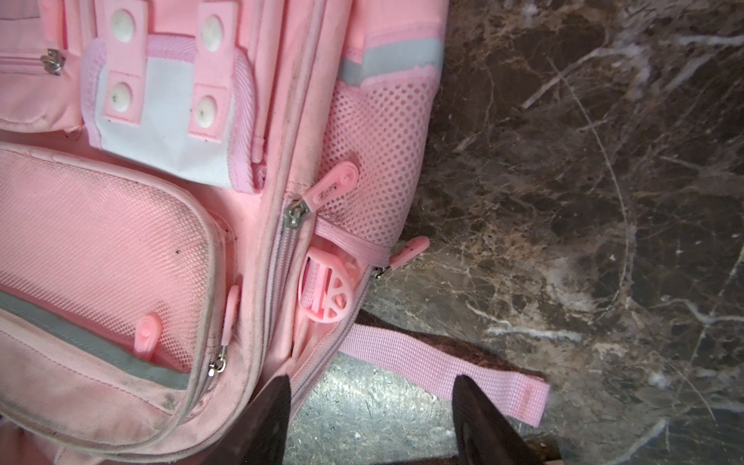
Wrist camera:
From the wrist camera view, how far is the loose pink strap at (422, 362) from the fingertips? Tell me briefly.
About 7.9cm straight-line.
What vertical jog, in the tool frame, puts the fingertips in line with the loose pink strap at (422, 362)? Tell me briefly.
The gripper should go 4.9cm down.
